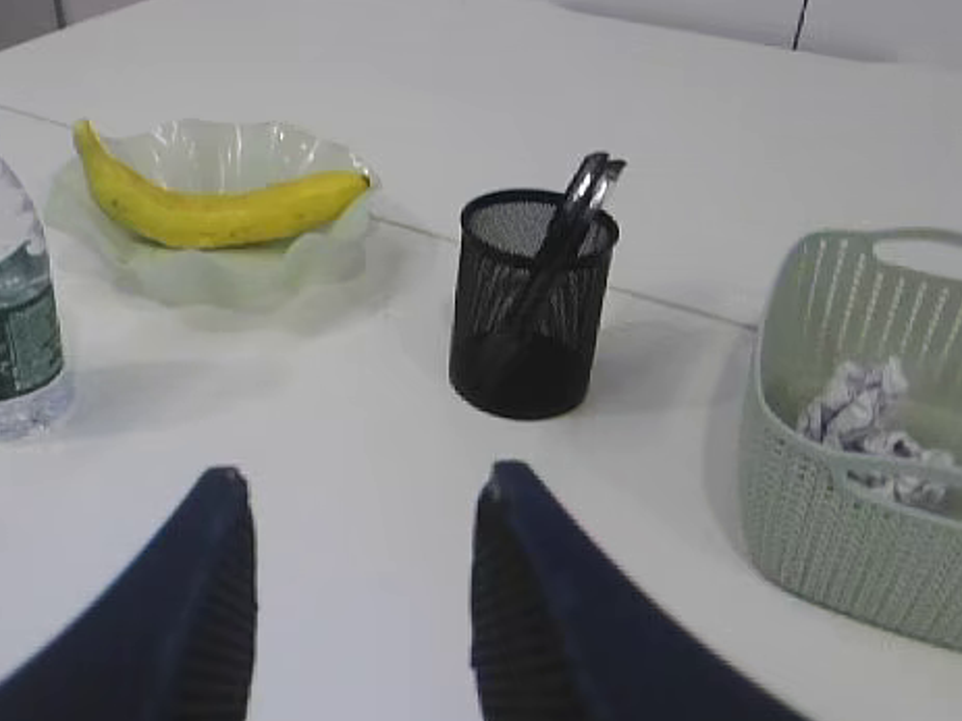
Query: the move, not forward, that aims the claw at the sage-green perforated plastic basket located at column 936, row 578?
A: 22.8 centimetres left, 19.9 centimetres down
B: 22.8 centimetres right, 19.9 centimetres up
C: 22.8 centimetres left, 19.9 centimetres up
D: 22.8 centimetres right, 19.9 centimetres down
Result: D
